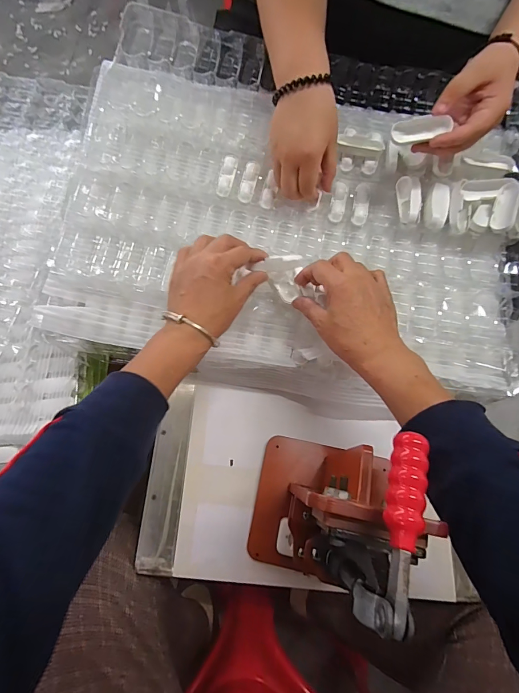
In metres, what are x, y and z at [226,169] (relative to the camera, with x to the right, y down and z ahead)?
(-0.046, -0.244, 0.487)

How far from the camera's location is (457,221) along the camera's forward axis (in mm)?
451

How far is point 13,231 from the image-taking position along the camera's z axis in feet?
1.937

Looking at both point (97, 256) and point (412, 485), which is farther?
point (97, 256)

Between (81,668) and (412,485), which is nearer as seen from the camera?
(412,485)

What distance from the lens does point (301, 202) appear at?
48.1cm

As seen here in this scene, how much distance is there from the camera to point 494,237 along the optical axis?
0.439 m

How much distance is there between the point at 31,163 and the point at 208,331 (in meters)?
0.571

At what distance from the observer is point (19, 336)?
532 millimetres

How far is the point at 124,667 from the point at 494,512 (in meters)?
0.382

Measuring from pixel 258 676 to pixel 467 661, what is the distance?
0.922 feet

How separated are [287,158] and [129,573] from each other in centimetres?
52.0

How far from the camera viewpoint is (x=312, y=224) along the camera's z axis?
19.06 inches

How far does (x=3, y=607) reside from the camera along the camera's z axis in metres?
0.178

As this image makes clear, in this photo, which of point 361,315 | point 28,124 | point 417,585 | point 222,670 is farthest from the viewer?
point 28,124

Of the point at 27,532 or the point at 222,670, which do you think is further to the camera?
the point at 222,670

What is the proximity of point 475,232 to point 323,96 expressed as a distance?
244mm

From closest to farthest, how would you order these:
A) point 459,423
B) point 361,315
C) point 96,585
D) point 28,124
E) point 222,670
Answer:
point 459,423
point 361,315
point 96,585
point 222,670
point 28,124

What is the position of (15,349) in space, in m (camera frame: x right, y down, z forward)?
(-0.362, 0.005, 0.525)

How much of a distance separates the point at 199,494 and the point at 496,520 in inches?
12.60

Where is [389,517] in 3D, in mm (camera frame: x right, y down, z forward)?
(67, 89, 183)

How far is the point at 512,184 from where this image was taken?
1.410ft

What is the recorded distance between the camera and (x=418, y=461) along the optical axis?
0.627ft
